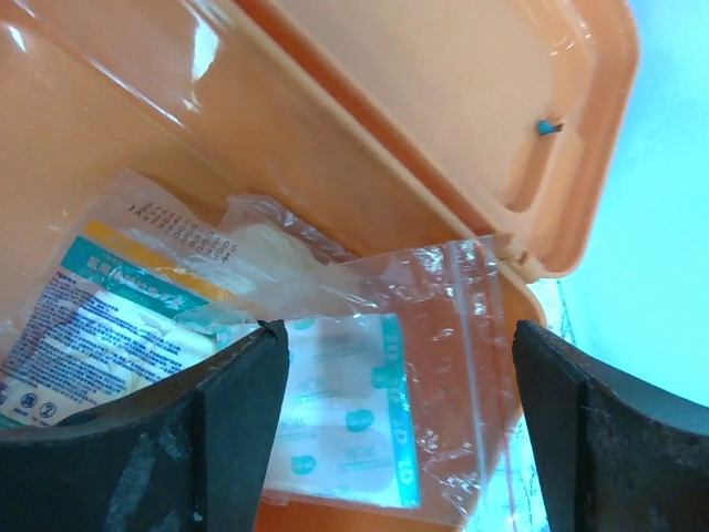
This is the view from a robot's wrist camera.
Query: I want the one farther from the camera, the spot at (x=432, y=268) or the spot at (x=144, y=269).
Result: the spot at (x=144, y=269)
Query: Work out how far the box at (x=40, y=111) is from the camera's viewpoint.
Result: 7.8 inches
Query: Camera-to-spot at (x=363, y=161) range?
Result: 5.4 inches
Query: For my depth test, please say which of the spot at (x=27, y=353) and the spot at (x=221, y=451) is the farther object.
Result: the spot at (x=27, y=353)
Query: I'd like the distance from the camera to the spot at (x=265, y=228).
Result: 8.4 inches
